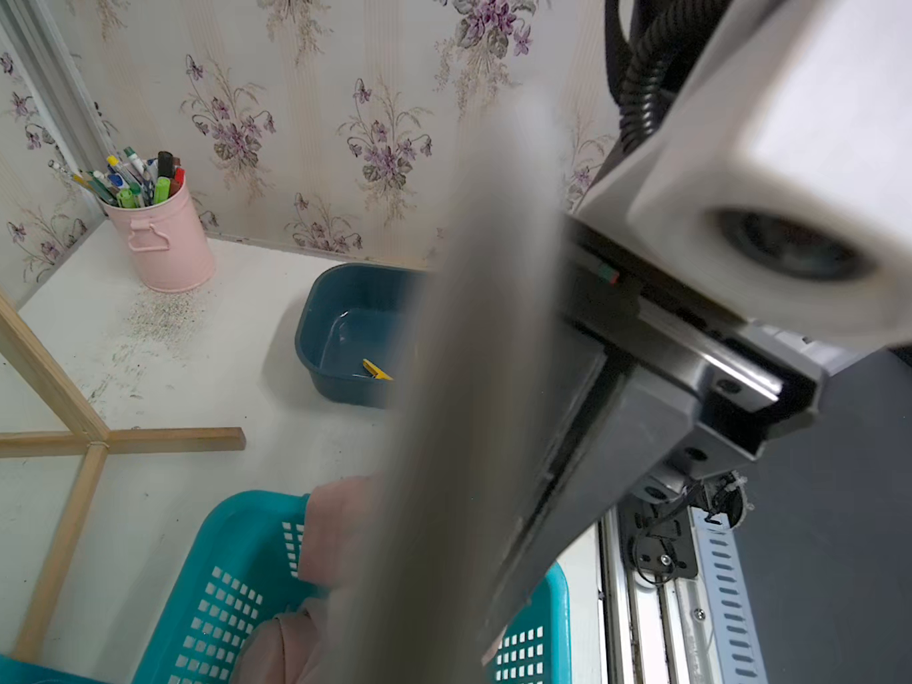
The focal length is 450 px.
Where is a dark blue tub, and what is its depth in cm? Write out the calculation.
Pixel: (361, 295)
Edge pixels: (335, 400), (371, 264)
Size in the image = sqrt((371 - 335)^2 + (400 - 264)^2) = 141 px
True size ≈ 16.8 cm
Distance = focal length * true size / size in the image = 450 * 16.8 / 141 = 53.6 cm
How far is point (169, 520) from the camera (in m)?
0.421
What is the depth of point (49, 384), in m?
0.372
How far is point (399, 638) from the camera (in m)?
0.074
